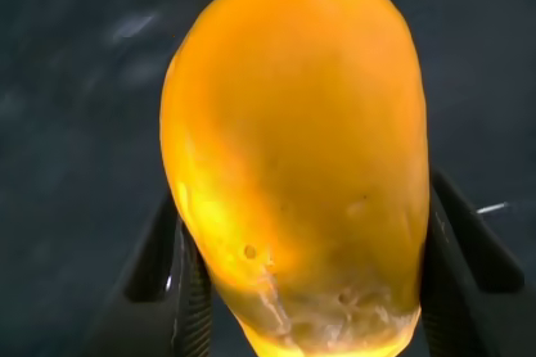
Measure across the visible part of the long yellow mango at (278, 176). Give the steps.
Actual span ≈ 5.0 cm
Edge pixels: (168, 182), (428, 168)
Apparent span = sqrt((428 - 168)^2 + (182 - 168)^2) = 260 px
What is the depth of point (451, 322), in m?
0.08
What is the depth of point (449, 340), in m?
0.08
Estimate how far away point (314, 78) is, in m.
0.06
